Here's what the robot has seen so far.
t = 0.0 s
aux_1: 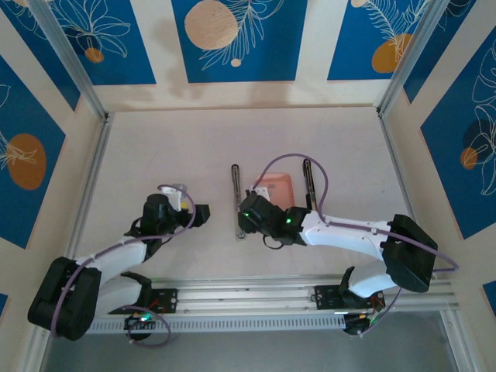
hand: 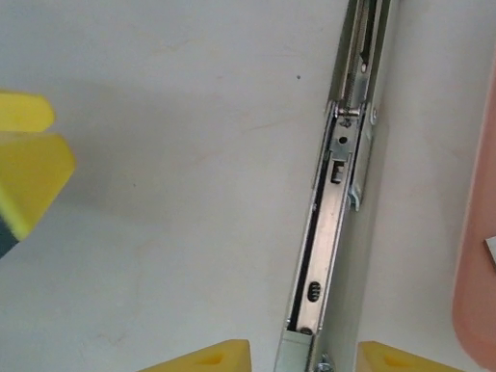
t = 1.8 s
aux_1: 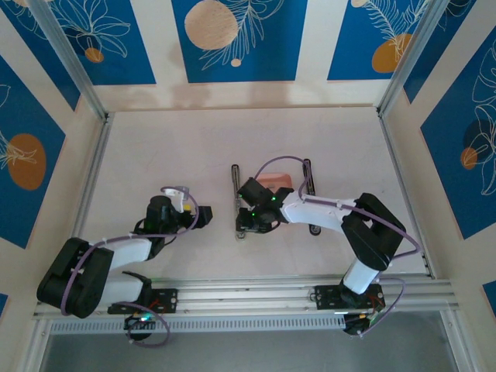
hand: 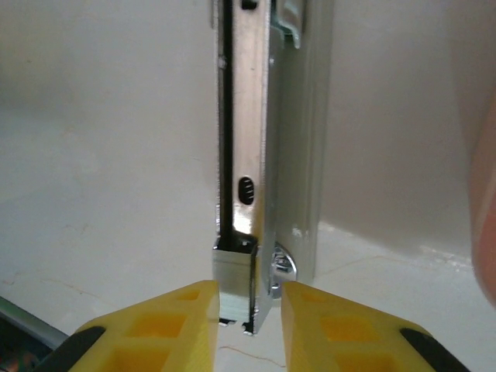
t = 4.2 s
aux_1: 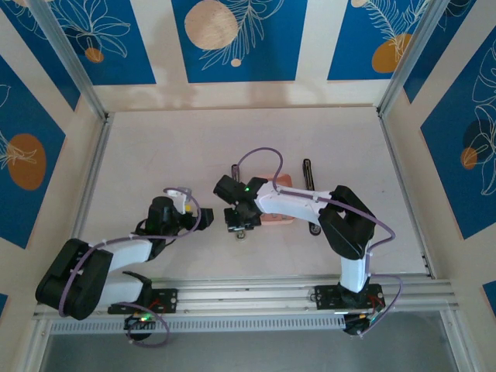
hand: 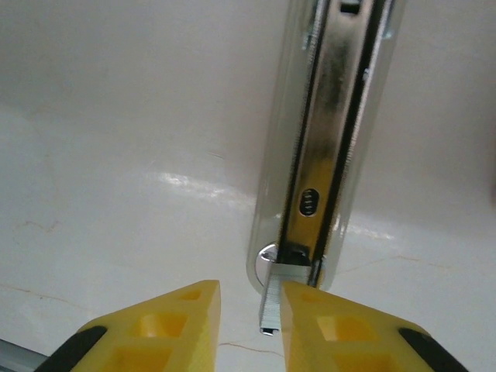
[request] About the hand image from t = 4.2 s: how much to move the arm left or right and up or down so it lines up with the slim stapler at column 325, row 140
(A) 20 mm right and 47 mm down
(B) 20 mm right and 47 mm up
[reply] B
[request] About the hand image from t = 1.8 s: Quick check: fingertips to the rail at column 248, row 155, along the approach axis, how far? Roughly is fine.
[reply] 15 mm
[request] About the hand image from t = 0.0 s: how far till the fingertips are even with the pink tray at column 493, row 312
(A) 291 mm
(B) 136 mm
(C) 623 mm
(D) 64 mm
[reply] D
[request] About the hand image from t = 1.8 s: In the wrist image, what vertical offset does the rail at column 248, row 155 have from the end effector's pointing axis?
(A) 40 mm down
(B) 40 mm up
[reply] B
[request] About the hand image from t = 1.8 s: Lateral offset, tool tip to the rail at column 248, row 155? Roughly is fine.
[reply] 1 mm left
